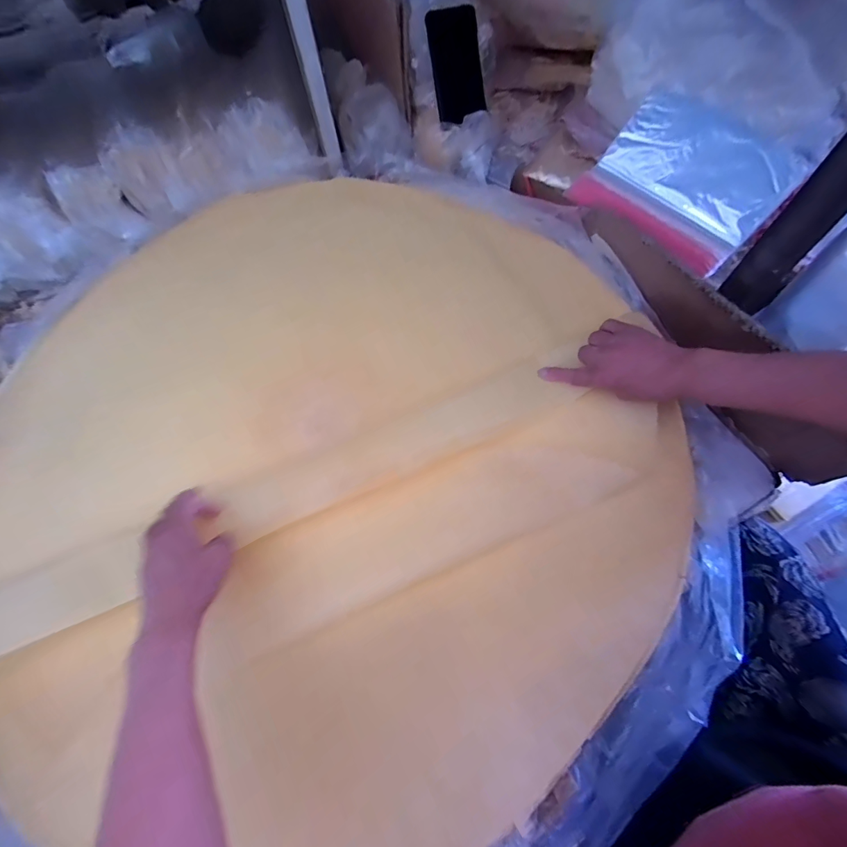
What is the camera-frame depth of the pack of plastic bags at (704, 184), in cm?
47.4
